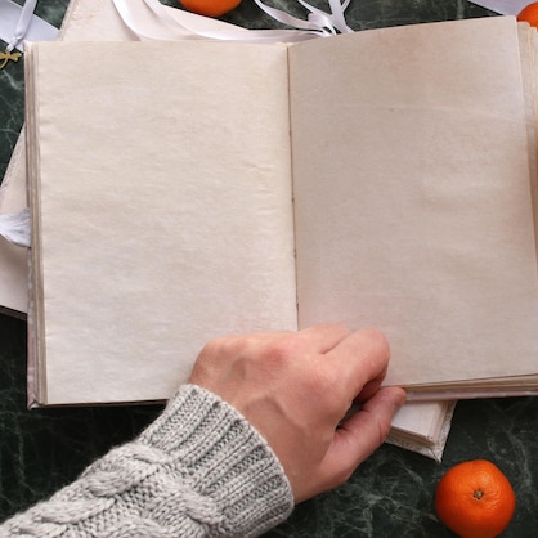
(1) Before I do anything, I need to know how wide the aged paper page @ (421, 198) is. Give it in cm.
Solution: My estimate is 13.1 cm.
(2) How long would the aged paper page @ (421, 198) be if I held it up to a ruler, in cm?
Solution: Somewhere around 19.8 cm.
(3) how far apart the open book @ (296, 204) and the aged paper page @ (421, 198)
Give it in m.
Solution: I get 0.071 m.
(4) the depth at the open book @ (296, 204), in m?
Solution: Roughly 0.725 m from the viewpoint.
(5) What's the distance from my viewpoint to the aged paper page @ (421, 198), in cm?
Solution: It's about 71.6 cm away.
